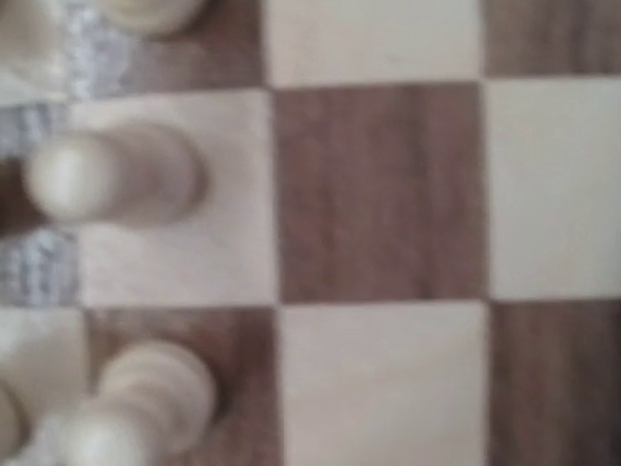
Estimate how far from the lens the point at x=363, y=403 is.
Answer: About 10.4 cm
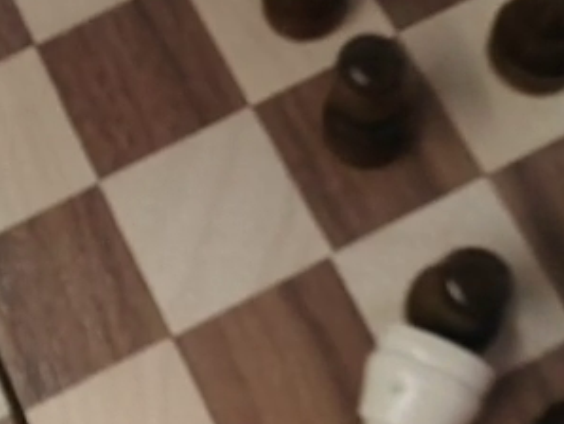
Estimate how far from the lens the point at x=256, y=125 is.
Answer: About 16.8 cm
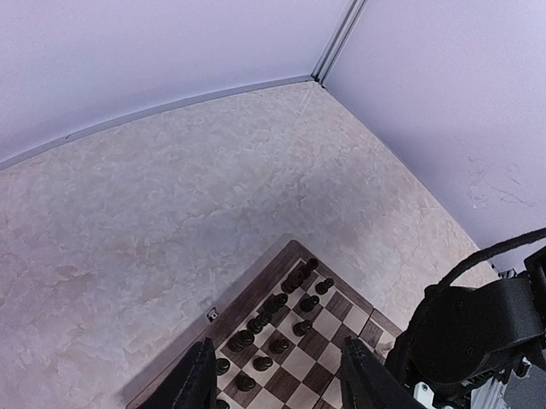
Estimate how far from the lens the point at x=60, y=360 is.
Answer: About 23.0 cm
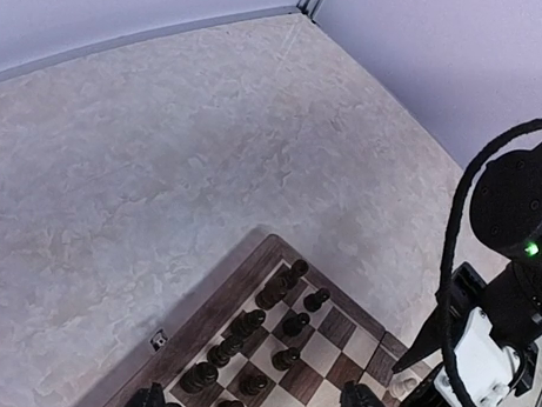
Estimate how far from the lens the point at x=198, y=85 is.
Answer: About 49.5 cm
